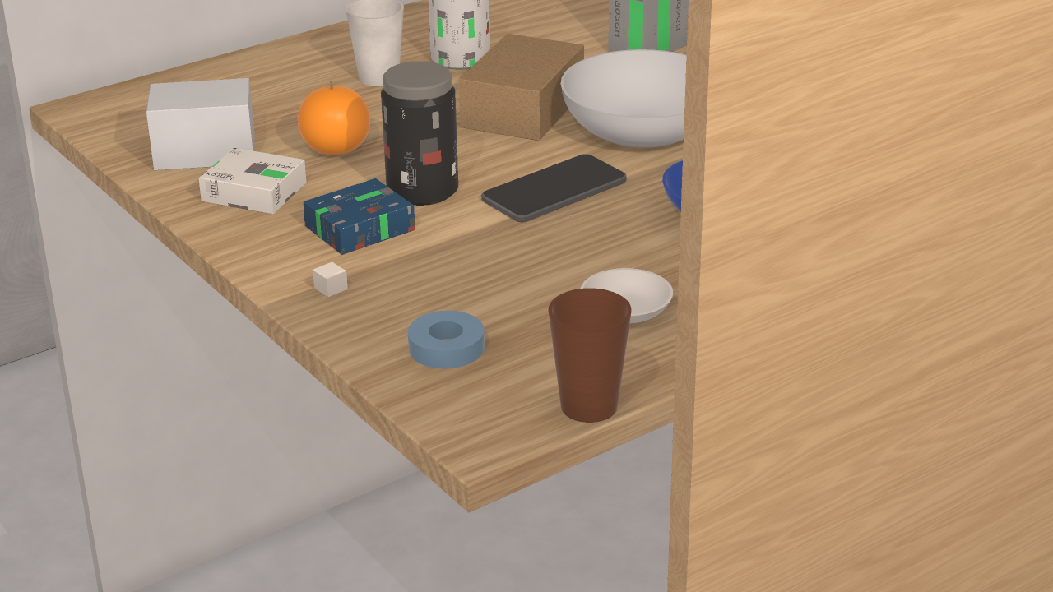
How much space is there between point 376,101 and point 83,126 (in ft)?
1.112

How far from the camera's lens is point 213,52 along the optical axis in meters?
2.265

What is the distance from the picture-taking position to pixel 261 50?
2282 mm

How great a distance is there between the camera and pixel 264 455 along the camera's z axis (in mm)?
2591

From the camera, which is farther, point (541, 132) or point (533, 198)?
point (541, 132)

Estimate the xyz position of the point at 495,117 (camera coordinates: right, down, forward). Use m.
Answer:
(-0.035, -0.202, 2.059)

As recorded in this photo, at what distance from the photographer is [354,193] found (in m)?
1.884

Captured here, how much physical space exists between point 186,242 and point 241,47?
49.4 cm

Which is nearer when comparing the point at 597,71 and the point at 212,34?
the point at 597,71

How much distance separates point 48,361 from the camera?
3.066 m

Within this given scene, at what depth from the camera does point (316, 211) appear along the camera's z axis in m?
1.853

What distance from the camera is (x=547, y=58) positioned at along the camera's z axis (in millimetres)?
2098

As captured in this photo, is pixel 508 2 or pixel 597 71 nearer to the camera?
pixel 597 71

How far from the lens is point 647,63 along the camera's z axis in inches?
83.50

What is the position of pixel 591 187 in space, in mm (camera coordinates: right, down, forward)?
(70, -115, 1936)

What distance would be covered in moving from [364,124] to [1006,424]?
0.859m

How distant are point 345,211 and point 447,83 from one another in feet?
0.552

